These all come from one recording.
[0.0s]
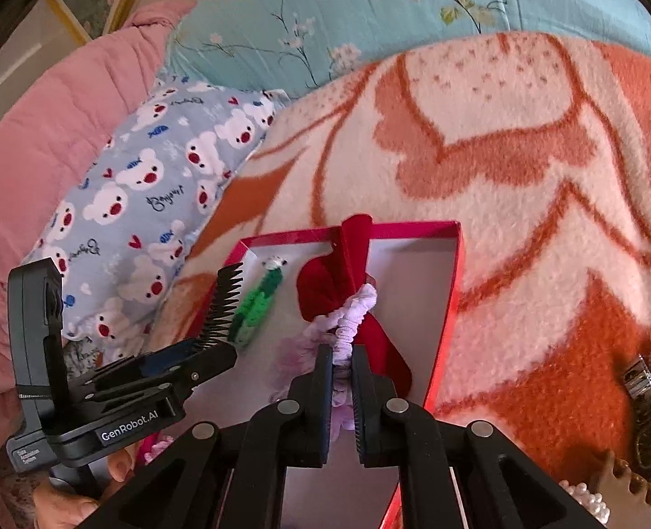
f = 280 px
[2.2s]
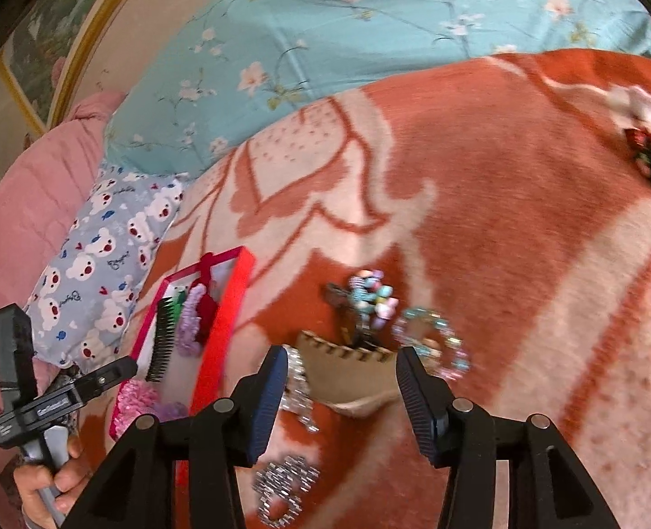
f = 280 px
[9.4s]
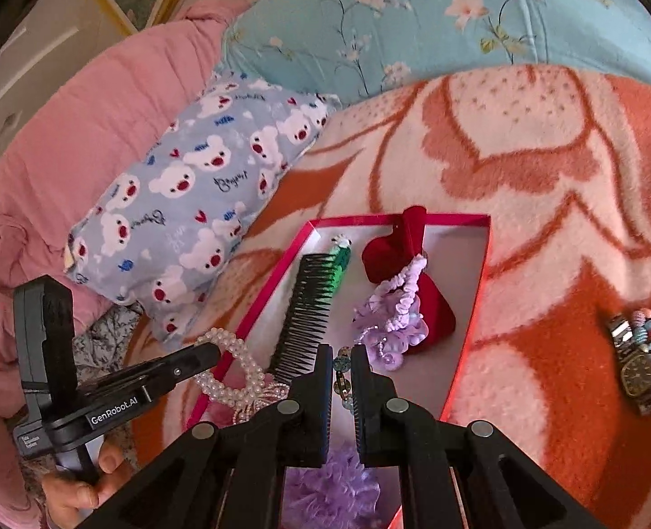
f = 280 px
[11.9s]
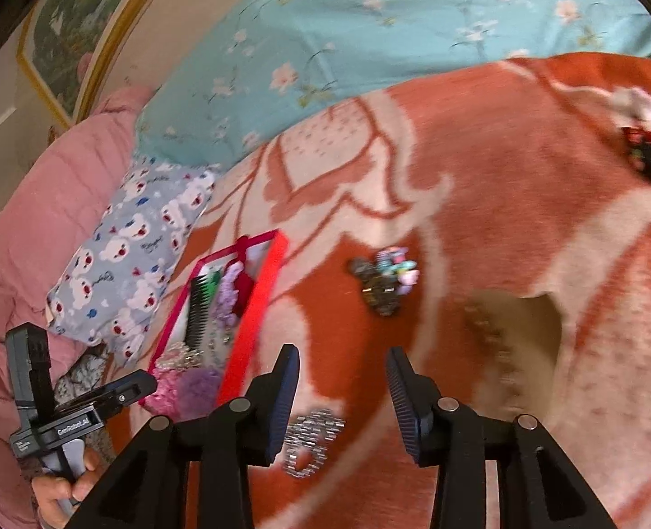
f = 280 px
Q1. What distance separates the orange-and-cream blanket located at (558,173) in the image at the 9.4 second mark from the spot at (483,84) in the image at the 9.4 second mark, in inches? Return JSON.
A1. {"answer_in": 6.9}

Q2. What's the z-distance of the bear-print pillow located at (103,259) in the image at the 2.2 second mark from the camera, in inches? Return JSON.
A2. {"answer_in": 17.8}

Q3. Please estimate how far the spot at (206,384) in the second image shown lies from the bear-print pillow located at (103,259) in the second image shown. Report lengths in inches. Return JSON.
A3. {"answer_in": 17.1}

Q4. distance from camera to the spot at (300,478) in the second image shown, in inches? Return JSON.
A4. {"answer_in": 6.4}

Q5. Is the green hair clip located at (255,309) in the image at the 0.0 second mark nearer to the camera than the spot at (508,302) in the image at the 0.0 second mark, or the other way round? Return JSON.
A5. {"answer": "spot at (508,302) in the image at the 0.0 second mark"}

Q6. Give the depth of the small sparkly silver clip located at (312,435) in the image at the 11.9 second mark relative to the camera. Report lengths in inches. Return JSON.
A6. {"answer_in": 8.1}

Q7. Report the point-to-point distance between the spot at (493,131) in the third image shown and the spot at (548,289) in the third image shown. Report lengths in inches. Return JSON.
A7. {"answer_in": 8.7}

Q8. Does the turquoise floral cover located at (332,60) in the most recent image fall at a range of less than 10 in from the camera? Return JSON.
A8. {"answer": false}

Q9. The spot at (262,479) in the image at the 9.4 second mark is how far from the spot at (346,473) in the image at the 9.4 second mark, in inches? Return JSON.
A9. {"answer_in": 4.5}

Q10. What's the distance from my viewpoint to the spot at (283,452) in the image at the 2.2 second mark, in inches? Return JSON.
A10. {"answer_in": 7.3}

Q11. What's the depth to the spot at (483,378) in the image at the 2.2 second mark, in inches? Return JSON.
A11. {"answer_in": 5.3}

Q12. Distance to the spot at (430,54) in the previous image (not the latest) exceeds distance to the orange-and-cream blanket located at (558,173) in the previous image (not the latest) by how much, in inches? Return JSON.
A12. {"answer_in": 4.7}

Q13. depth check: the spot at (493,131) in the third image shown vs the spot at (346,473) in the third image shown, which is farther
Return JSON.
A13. {"answer": "spot at (493,131) in the third image shown"}

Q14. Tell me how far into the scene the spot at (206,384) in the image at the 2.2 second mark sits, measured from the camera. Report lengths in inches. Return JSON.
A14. {"answer_in": 9.3}

